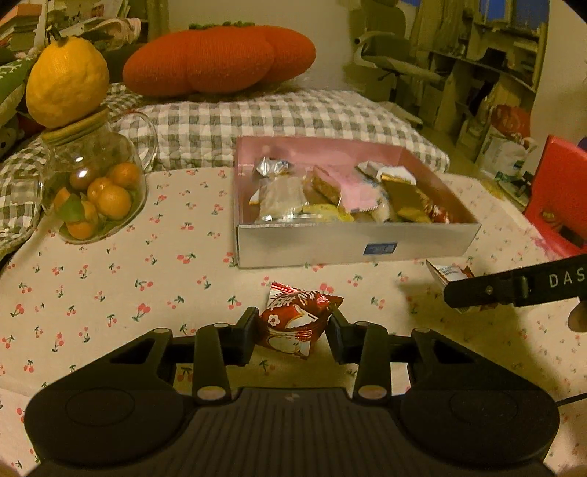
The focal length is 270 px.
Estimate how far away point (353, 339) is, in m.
0.10
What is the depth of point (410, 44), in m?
1.53
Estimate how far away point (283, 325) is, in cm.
12.9
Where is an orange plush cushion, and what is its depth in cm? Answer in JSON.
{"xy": [215, 59], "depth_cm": 30.7}
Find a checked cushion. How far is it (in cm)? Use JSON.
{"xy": [274, 125], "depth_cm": 36.9}
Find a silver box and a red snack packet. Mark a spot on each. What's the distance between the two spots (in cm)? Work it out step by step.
Silver box: at (330, 246), depth ≈ 22.6 cm
Red snack packet: at (294, 319), depth ≈ 13.0 cm
Gap in the image plane ≈ 4.8 cm
Depth gap = 22.6 − 13.0 = 9.6 cm
Distance = √(gap in the image plane² + depth gap²) = √(4.8² + 9.6²) = 10.7 cm
